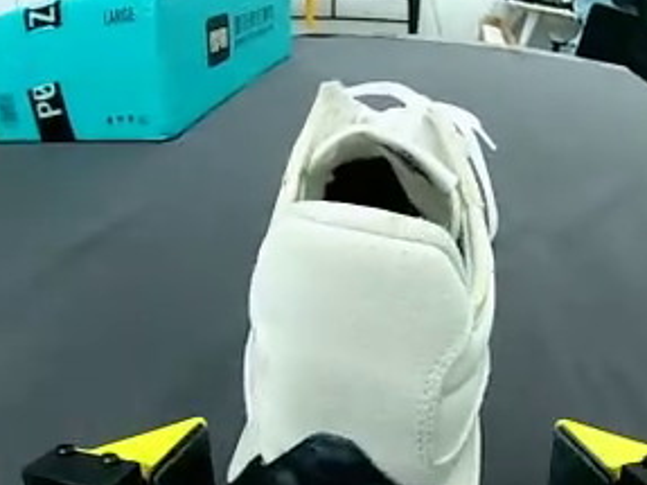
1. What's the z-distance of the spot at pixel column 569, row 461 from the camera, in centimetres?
9.7 cm
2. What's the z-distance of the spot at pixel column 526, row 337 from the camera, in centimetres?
22.1 cm
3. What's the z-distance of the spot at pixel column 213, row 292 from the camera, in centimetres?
26.0 cm
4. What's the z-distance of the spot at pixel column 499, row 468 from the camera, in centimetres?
16.3 cm
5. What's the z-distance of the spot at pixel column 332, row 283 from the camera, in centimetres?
9.6 cm
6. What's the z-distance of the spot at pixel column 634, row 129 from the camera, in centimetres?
49.3 cm
